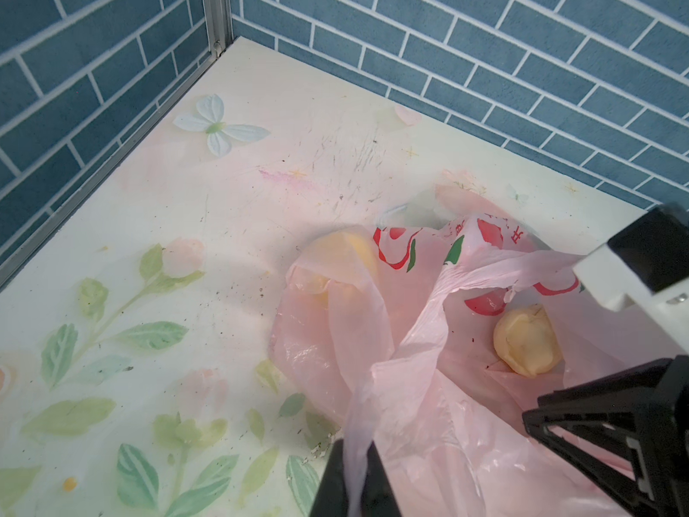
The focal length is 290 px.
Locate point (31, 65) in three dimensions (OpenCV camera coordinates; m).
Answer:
(-0.292, -0.168, 0.294)

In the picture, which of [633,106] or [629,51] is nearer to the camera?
[629,51]

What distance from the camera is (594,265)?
0.15 meters

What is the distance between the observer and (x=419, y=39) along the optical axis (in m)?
0.51

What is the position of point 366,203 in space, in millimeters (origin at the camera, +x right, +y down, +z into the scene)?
(30, -69, 407)

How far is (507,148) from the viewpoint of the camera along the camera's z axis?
1.962 ft

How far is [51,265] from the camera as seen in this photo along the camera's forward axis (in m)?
0.28

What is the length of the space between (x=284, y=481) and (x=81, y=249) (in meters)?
0.28

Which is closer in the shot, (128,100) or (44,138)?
(44,138)

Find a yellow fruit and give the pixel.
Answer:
[342,260]

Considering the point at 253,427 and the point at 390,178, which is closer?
the point at 253,427

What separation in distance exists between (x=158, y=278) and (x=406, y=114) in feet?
1.54

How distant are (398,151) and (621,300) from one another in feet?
1.27

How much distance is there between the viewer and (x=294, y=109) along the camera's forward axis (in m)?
0.48

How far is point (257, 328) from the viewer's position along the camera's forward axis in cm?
28.5

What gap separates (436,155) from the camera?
19.82 inches

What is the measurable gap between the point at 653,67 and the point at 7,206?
2.775 ft

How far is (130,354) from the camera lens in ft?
0.82
